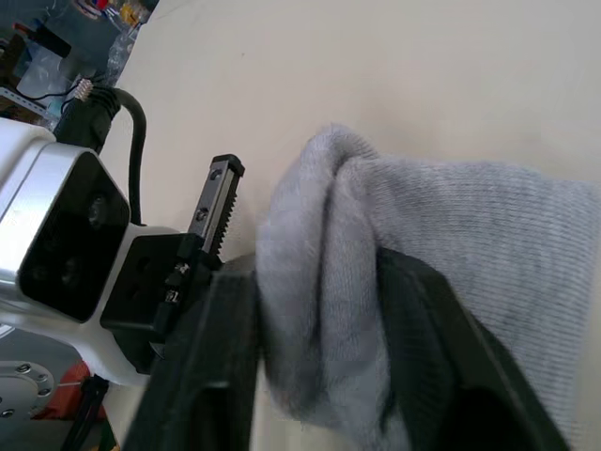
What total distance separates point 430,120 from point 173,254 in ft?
0.37

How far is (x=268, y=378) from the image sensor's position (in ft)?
0.28

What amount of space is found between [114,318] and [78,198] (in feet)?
0.14

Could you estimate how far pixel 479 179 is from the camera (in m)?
0.10

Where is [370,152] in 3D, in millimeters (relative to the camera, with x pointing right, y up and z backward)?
(20, 21, -106)

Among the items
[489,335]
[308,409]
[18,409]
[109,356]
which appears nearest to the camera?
[489,335]

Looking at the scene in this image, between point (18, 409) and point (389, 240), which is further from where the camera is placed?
point (18, 409)

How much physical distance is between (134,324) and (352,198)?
3.21 inches

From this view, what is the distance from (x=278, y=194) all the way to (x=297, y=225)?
0.050ft

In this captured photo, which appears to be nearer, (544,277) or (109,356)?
(544,277)

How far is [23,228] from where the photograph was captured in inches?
3.40

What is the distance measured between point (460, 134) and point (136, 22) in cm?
96.8

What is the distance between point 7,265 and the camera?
3.26 inches

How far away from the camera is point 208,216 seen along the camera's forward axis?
14.7 centimetres

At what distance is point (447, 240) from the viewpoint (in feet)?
0.31

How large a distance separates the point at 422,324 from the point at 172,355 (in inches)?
1.74

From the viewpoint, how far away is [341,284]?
0.08 m

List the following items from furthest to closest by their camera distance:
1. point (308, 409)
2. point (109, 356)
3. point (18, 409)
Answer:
1. point (18, 409)
2. point (109, 356)
3. point (308, 409)

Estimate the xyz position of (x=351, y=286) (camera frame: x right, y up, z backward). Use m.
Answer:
(0.011, -0.014, -0.082)

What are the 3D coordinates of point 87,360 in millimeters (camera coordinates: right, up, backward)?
(-77, -49, -131)

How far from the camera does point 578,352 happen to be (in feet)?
0.26

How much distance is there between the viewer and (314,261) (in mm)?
81
